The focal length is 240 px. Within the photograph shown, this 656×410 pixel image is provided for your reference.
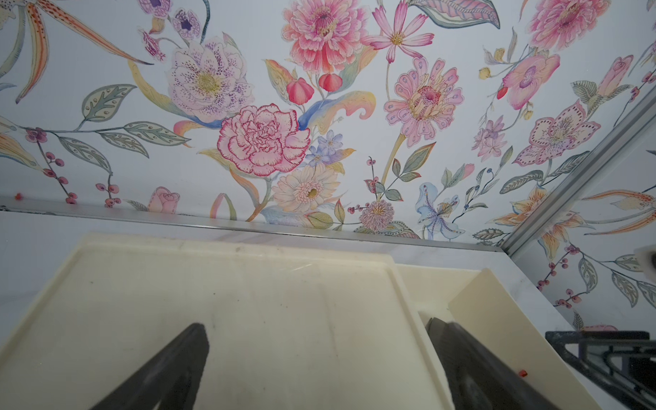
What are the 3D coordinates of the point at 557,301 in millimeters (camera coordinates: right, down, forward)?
(597, 235, 635)

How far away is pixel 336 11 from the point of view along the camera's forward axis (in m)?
0.337

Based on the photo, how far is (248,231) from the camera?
486 millimetres

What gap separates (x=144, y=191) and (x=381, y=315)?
46.4 cm

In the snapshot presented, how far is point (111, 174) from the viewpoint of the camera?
0.402 metres

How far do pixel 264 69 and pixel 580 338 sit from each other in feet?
1.570

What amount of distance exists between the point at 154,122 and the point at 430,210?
601mm

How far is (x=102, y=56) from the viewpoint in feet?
1.026

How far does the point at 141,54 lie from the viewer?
12.59 inches

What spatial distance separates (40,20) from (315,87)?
342 mm

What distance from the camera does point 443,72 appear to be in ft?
1.374

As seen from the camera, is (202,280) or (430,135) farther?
(430,135)

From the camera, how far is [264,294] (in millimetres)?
153

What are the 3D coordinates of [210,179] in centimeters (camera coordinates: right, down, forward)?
(-21.9, -4.5, 44.4)

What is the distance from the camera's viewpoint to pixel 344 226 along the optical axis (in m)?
0.581

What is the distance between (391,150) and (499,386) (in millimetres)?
457

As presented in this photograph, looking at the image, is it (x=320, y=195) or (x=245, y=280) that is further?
(x=320, y=195)

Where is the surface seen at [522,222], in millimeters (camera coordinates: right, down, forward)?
(564, 47, 706)

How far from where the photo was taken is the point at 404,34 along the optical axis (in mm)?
372

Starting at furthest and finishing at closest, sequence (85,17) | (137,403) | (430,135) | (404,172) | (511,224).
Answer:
(511,224)
(404,172)
(430,135)
(85,17)
(137,403)

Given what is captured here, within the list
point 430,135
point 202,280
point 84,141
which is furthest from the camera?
point 430,135

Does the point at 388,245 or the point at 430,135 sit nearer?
the point at 430,135
